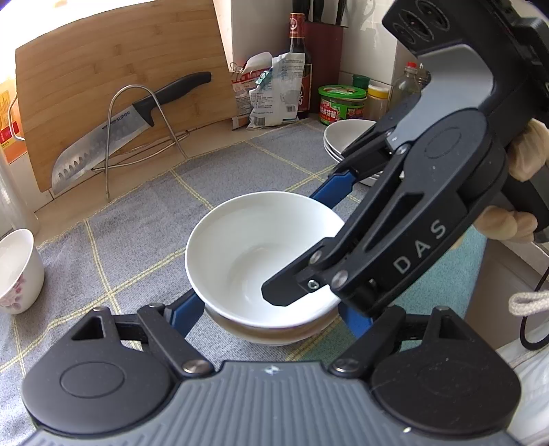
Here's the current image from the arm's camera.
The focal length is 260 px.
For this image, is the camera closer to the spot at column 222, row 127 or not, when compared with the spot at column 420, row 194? No.
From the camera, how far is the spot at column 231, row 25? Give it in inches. Approx. 15.8 inches.
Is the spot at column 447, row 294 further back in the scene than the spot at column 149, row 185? No.
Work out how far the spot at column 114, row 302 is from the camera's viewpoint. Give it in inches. Approx. 8.3 inches.
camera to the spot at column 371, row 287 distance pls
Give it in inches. Approx. 3.1 inches.
